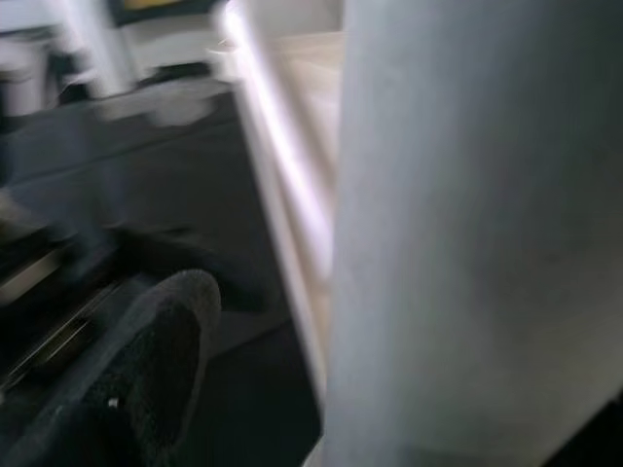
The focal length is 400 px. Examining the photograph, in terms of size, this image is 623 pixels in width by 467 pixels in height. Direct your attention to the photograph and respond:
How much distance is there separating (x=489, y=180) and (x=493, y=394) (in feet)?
0.130

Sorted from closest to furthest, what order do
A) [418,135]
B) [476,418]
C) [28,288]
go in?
[476,418]
[418,135]
[28,288]

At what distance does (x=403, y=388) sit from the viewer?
61 millimetres

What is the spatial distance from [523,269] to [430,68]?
0.044 metres

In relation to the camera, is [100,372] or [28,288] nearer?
[100,372]

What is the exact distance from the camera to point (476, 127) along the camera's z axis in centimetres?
7.6

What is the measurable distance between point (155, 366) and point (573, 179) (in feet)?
0.267

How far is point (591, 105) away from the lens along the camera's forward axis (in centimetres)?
7.0

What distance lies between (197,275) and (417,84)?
0.208ft

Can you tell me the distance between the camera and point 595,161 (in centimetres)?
7.1

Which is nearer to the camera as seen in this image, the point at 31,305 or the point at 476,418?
the point at 476,418

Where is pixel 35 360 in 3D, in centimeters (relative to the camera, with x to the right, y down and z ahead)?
(-9.4, 4.4, 13.4)

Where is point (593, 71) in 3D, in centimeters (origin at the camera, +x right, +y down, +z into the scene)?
(5.0, -2.8, 7.0)

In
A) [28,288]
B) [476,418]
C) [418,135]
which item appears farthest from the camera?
[28,288]

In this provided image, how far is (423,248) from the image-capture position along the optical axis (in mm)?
83

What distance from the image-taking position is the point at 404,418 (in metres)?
0.062

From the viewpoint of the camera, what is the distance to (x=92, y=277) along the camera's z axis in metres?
0.158

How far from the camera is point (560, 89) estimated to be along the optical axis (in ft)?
0.232

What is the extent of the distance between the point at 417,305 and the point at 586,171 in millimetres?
42

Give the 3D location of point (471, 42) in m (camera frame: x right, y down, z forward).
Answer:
(0.031, -0.036, 0.076)

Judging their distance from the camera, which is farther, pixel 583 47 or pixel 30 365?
pixel 30 365

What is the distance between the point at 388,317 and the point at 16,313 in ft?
0.413

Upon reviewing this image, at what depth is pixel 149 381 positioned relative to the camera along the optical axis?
0.065 meters
